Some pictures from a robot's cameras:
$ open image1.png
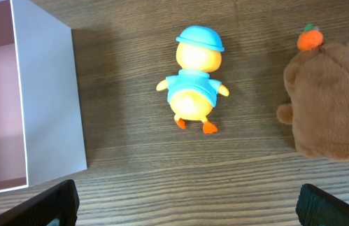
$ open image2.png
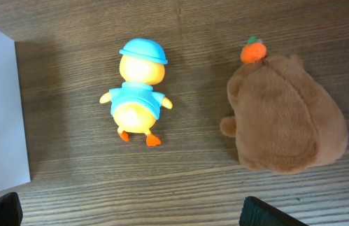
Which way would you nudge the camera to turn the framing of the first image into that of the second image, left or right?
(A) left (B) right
B

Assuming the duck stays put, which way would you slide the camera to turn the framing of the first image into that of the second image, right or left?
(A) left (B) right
B

